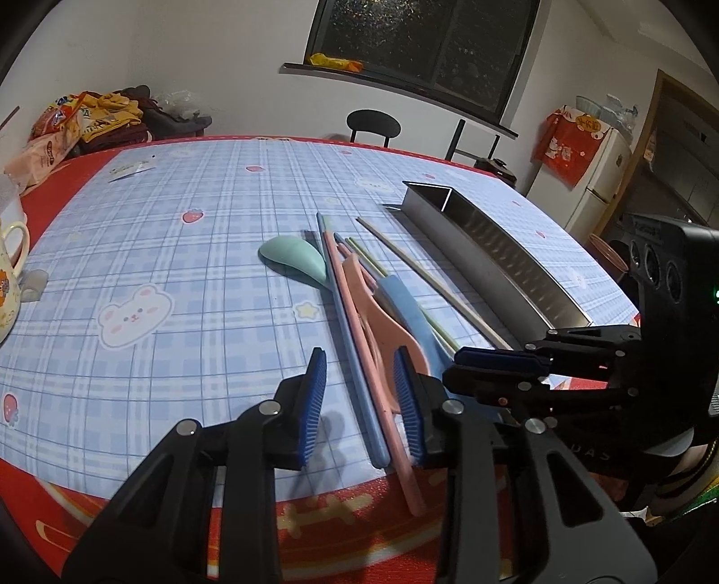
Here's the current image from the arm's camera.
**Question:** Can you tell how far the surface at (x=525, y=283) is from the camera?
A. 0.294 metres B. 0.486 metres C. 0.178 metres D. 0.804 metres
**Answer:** A.

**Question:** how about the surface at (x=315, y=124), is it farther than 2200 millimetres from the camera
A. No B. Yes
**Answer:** A.

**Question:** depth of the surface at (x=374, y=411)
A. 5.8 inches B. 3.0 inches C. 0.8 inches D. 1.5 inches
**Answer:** A.

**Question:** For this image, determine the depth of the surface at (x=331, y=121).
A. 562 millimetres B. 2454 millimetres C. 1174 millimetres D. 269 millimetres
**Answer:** C.

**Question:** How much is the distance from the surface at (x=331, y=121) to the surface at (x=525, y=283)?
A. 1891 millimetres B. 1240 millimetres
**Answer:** B.

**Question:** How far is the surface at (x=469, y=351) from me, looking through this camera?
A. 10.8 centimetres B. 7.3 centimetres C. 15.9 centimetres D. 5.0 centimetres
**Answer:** C.

